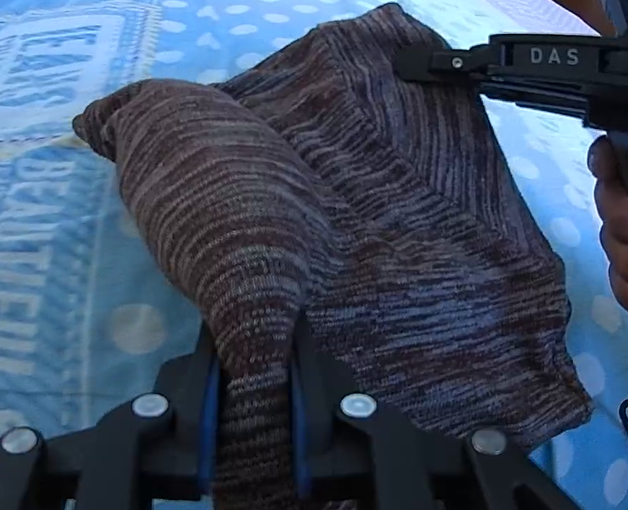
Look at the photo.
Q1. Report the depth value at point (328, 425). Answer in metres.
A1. 0.077

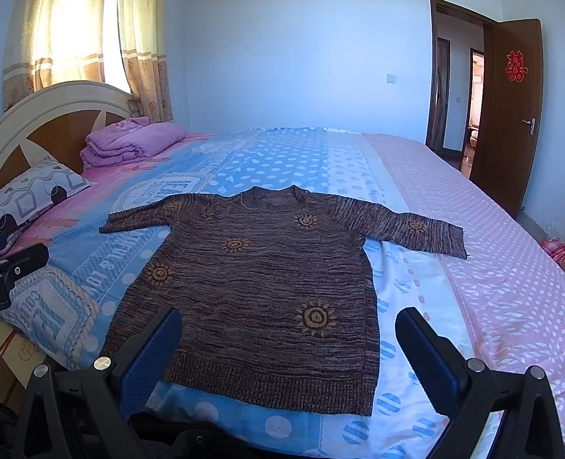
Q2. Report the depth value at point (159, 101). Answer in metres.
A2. 1.682

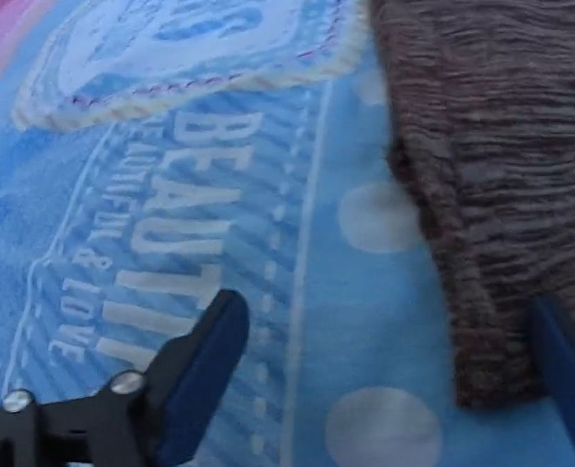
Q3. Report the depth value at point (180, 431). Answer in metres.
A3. 0.078

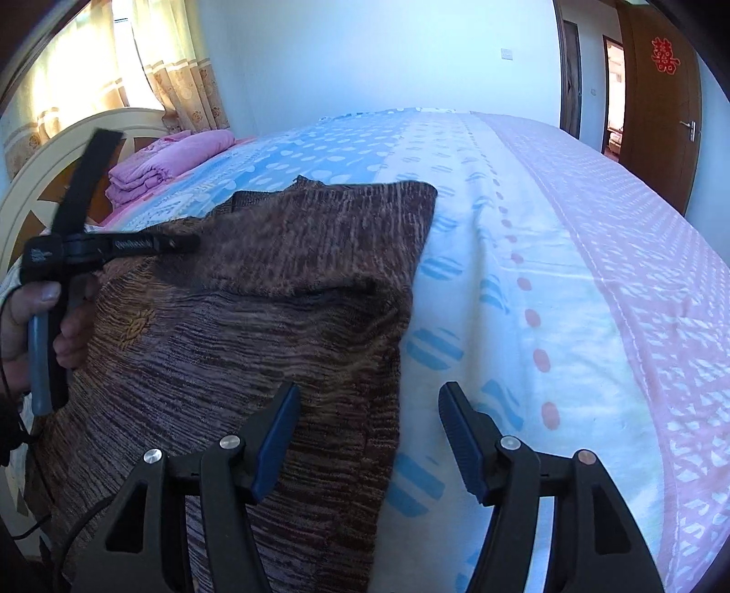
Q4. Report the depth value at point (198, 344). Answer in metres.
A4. 0.162

